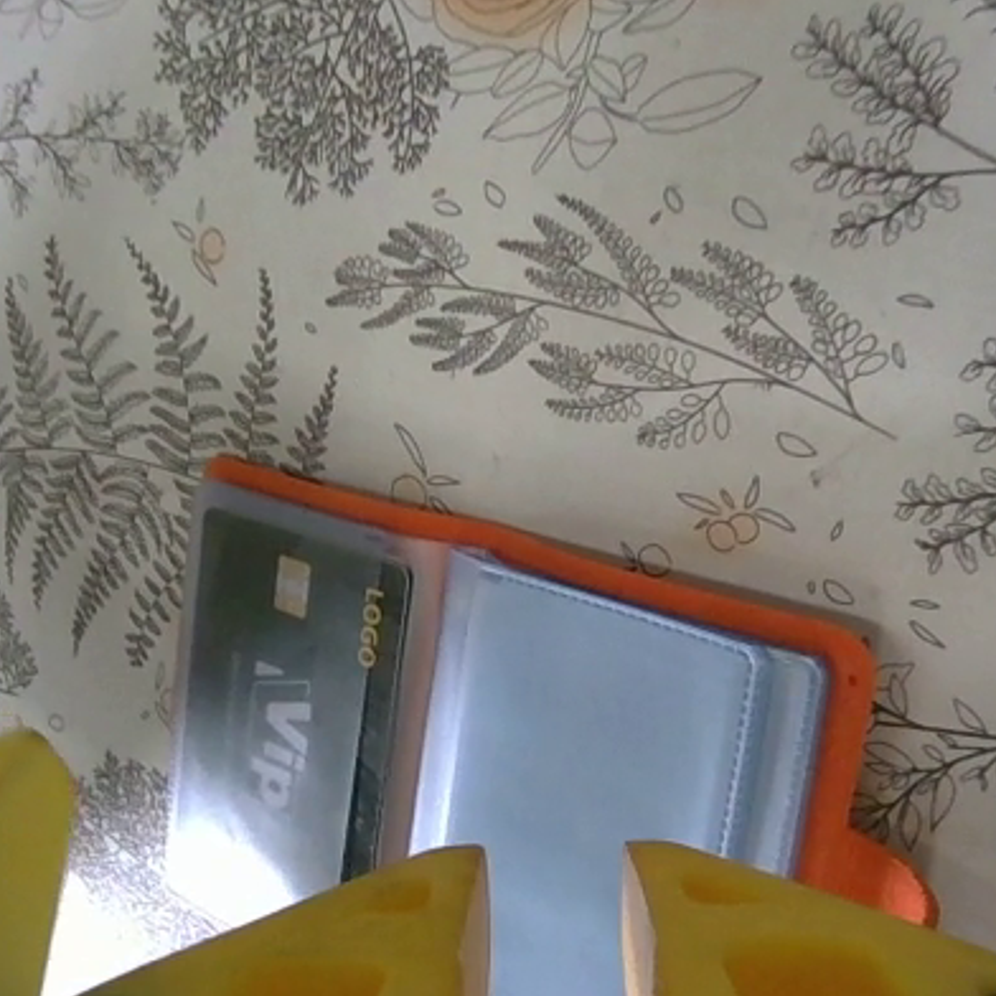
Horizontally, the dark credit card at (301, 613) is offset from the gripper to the left.
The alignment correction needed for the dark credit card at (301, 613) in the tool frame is 4.8 centimetres to the left and 2.8 centimetres down.
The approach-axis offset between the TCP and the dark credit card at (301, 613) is 9.8 centimetres.
